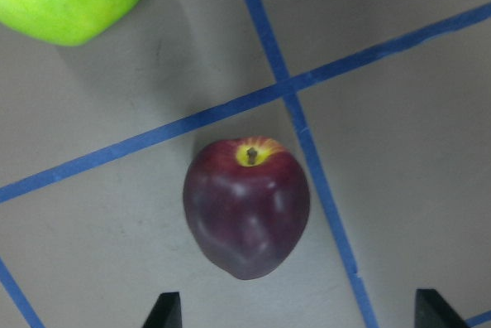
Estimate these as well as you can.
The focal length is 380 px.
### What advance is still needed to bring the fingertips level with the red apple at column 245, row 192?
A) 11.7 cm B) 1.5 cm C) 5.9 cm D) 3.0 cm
C)

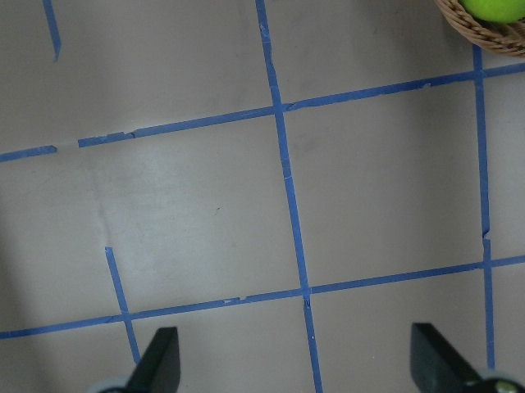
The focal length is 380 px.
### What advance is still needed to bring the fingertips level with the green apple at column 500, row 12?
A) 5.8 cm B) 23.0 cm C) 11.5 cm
B)

